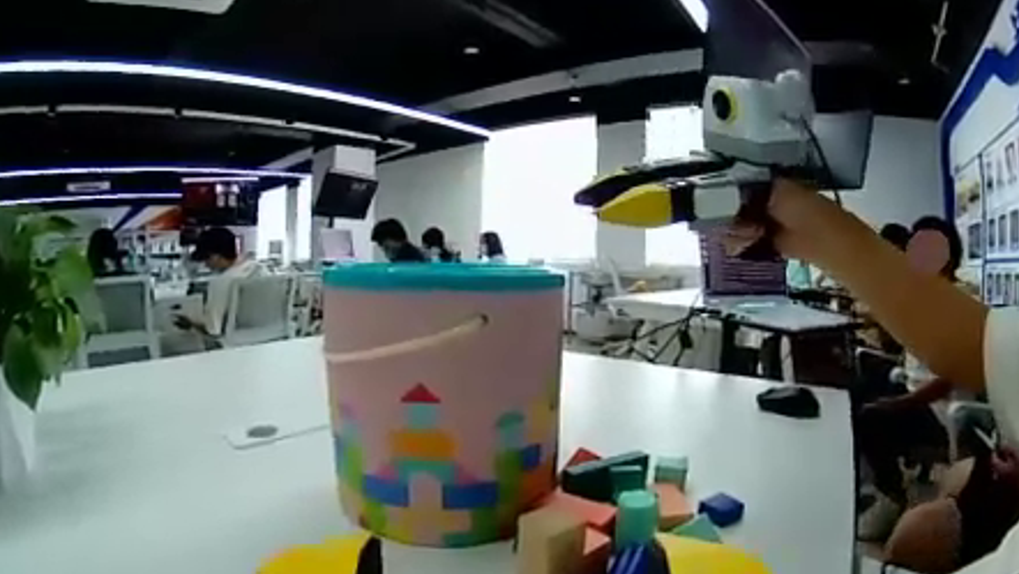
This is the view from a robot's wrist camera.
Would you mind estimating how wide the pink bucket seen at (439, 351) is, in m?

0.170

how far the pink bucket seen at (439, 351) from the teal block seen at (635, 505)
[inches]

6.8

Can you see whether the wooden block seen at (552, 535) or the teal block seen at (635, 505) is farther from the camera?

teal block

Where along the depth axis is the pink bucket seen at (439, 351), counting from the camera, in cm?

31.1

